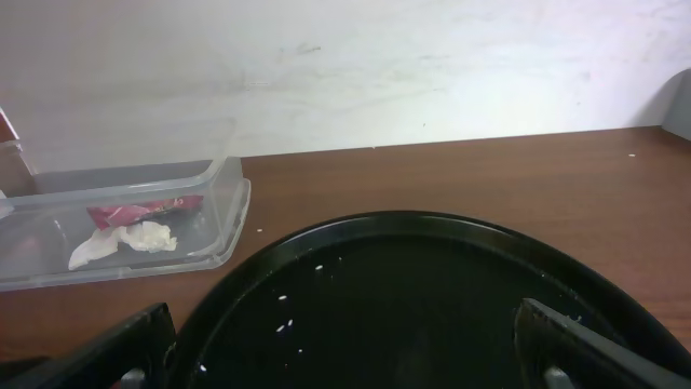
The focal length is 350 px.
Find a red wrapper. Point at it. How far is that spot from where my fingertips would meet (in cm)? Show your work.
Where the fingertips would meet: at (343, 319), depth ≈ 9.5 cm
Red wrapper: at (111, 216), depth ≈ 38.2 cm
Forward = object depth - fingertip depth = 38.2 - 9.5 = 28.7 cm
Right of the fingertips ≈ -25.8 cm
Down from the fingertips ≈ -1.0 cm
Straight-line distance = sqrt(forward^2 + right^2 + down^2) = sqrt(28.7^2 + (-25.8)^2 + (-1.0)^2) = 38.6 cm
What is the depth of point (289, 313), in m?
0.310
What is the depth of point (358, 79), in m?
0.563
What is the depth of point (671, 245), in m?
0.356
